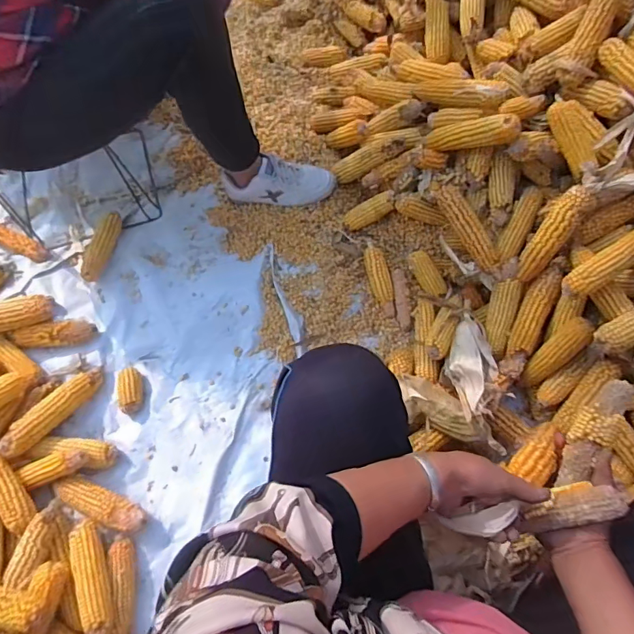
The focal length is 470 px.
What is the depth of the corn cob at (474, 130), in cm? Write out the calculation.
Opposite edges: (425, 141), (522, 127)
True size ≈ 19.1 cm
Size in pixels = √((522 - 425)² + (141 - 127)²) = 98 px
Distance from the camera = focal length · true size / size in pixels = 470 · 19.1 / 98 = 91.6 cm
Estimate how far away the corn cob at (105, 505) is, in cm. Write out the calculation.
Opposite edges: (54, 485), (144, 524)
True size ≈ 17.9 cm
Size in pixels = √((144 - 54)² + (524 - 485)²) = 98 px
Distance from the camera = focal length · true size / size in pixels = 470 · 17.9 / 98 = 85.8 cm
